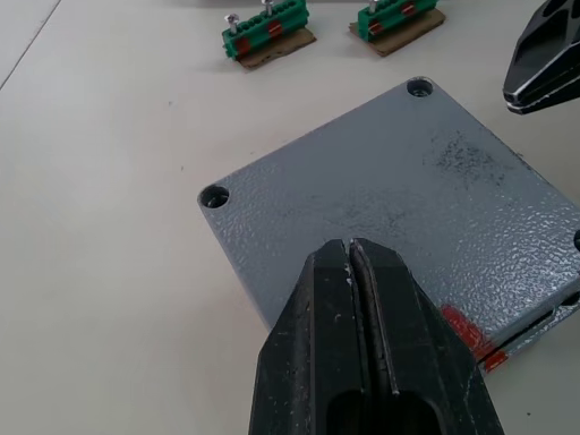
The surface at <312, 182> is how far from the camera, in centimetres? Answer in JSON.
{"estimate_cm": 12.0}
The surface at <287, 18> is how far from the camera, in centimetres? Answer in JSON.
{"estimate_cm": 22.5}
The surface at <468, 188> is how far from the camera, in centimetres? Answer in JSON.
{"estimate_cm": 11.2}
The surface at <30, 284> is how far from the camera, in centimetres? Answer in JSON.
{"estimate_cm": 18.3}
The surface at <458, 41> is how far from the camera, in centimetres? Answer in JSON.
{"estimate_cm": 22.6}
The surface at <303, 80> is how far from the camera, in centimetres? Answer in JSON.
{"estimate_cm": 22.3}
